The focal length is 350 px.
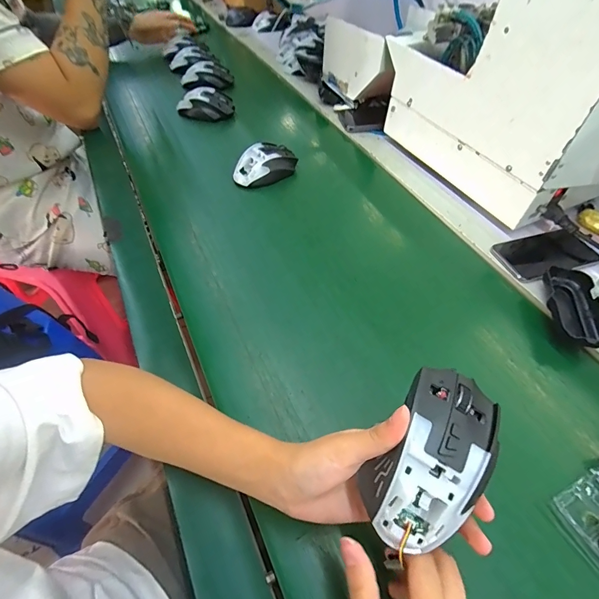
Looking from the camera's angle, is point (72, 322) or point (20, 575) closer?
point (20, 575)

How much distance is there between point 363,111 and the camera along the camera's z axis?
75.5cm

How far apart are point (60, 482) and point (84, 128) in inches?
25.47

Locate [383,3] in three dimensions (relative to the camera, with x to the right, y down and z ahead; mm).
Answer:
(226, -798, 954)

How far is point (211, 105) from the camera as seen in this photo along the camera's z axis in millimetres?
732

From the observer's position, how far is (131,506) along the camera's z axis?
47.7 cm

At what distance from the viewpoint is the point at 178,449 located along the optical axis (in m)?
0.29

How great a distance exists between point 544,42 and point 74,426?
0.61 metres

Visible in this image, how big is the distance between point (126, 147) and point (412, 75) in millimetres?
597

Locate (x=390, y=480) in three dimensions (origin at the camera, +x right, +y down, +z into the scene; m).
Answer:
(0.055, 0.109, 0.213)

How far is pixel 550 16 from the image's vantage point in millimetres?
388

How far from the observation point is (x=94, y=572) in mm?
382

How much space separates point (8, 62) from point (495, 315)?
0.93 meters

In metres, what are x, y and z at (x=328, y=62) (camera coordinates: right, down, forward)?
(0.064, -0.513, 0.765)

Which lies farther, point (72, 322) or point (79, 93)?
point (72, 322)

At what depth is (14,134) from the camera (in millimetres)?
695

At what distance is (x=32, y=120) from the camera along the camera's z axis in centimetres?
72.2

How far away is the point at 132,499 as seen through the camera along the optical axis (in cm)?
48.4

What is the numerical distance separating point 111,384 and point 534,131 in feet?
1.82

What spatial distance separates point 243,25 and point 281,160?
96.2 cm

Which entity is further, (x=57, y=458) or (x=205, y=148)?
(x=205, y=148)

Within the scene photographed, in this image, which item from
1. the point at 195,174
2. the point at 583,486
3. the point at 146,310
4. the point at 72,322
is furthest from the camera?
the point at 195,174

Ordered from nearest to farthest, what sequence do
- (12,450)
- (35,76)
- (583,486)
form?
(12,450) → (583,486) → (35,76)
